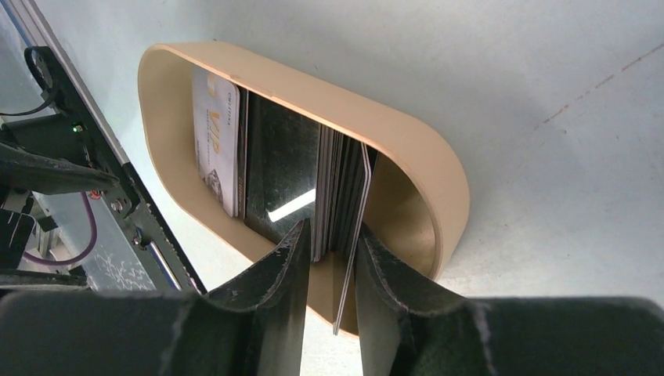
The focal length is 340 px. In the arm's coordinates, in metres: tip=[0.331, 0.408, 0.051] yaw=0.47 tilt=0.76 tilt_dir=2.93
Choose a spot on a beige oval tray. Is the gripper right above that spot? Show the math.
Beige oval tray: pixel (416, 217)
Spot straight below the gripper: (347, 214)
Offset right in the image: about 0.027 m
Offset up in the image: about 0.001 m
Image right, in the arm's axes = (cos(yaw), sin(yaw)) = (cos(0.47), sin(0.47)) = (0.892, 0.453)
Image up, in the arm's axes = (-sin(yaw), cos(yaw)) = (-0.453, 0.892)
Move = offset right * image right + offset up * image up = 0.027 * (0.892, 0.453) + 0.001 * (-0.453, 0.892) = (0.024, 0.013) m
Goal = tip + move = (0.331, 0.408) + (0.024, 0.013) = (0.355, 0.421) m
Length of the move = sqrt(0.024^2 + 0.013^2) = 0.027 m
Lined up (within 0.02 m)? 0.027 >= 0.02, so no
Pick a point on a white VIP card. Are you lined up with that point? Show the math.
White VIP card: pixel (215, 93)
Spot straight below the gripper: (347, 214)
Offset right in the image: about -0.078 m
Offset up in the image: about 0.049 m
Image right, in the arm's axes = (cos(yaw), sin(yaw)) = (cos(0.47), sin(0.47)) = (0.892, 0.453)
Image up, in the arm's axes = (-sin(yaw), cos(yaw)) = (-0.453, 0.892)
Move = offset right * image right + offset up * image up = -0.078 * (0.892, 0.453) + 0.049 * (-0.453, 0.892) = (-0.092, 0.008) m
Goal = tip + move = (0.331, 0.408) + (-0.092, 0.008) = (0.239, 0.416) m
Length of the move = sqrt((-0.092)^2 + 0.008^2) = 0.092 m
Lined up (within 0.02 m)? 0.092 >= 0.02, so no
